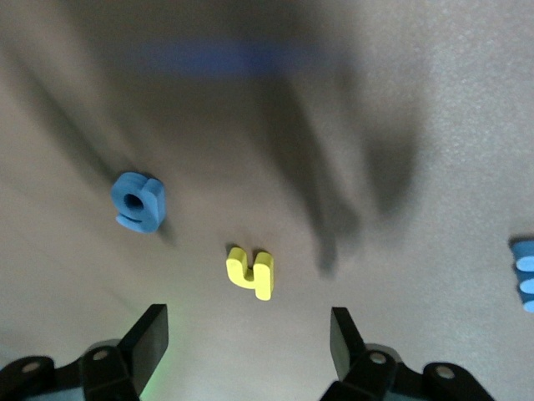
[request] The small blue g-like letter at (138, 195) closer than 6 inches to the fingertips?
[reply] yes
